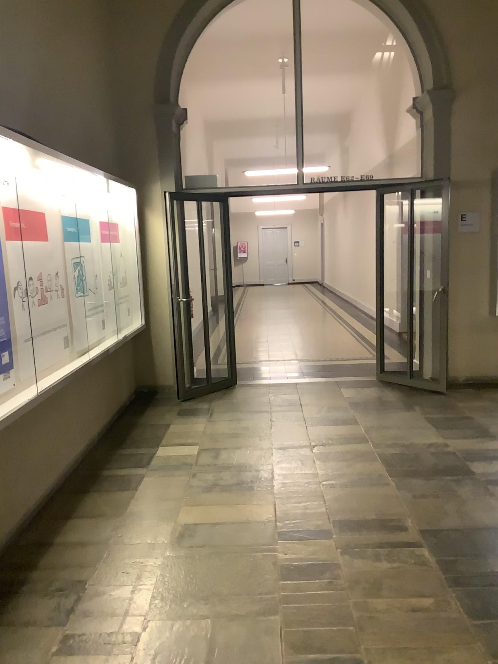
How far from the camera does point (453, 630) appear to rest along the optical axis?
7.16ft

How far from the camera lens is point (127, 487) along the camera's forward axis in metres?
3.62

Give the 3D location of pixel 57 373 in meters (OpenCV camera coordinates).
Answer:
(-1.25, 0.32, 3.58)

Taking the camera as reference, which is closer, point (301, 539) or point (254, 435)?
point (301, 539)

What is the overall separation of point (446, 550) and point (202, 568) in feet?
3.99

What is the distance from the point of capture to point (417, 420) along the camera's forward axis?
4.66 m

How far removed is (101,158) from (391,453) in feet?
11.4

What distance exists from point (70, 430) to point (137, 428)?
98 centimetres

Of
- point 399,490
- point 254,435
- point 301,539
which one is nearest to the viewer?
point 301,539

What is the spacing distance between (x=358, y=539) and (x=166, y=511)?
1.15 m

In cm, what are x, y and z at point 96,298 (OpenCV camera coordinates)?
(-125, -22, 450)

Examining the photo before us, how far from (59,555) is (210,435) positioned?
6.07ft

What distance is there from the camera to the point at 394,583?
8.17ft

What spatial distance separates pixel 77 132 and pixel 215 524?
10.2 feet

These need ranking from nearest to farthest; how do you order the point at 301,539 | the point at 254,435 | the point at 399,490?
the point at 301,539 < the point at 399,490 < the point at 254,435

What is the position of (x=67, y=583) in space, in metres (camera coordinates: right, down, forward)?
(-0.86, 1.23, 2.60)

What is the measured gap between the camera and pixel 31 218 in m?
3.29

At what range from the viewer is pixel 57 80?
3939mm

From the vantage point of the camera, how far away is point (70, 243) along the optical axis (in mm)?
3938

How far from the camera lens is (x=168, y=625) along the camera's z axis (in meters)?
2.29

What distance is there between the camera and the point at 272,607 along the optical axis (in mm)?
2377
